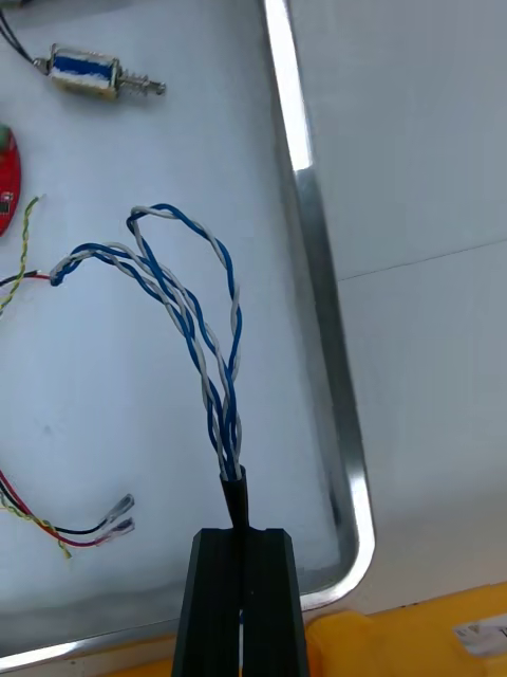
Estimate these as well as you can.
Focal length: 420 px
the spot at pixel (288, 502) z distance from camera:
0.241 meters.
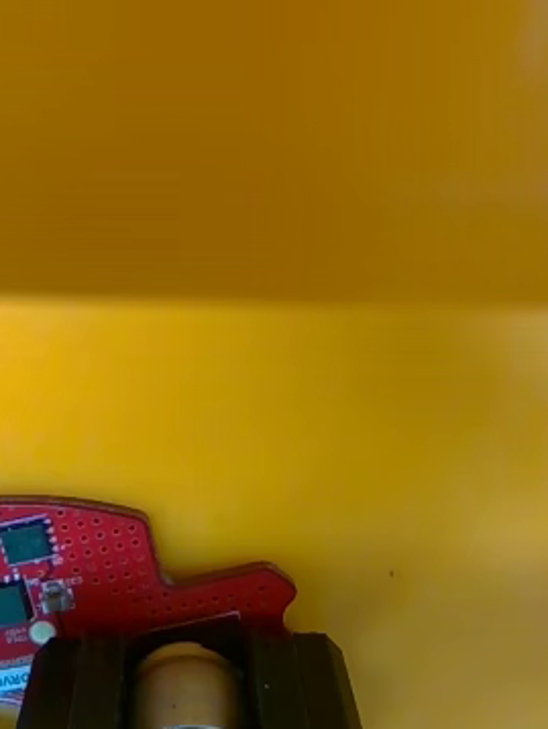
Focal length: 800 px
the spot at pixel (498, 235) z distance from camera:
0.092 meters.
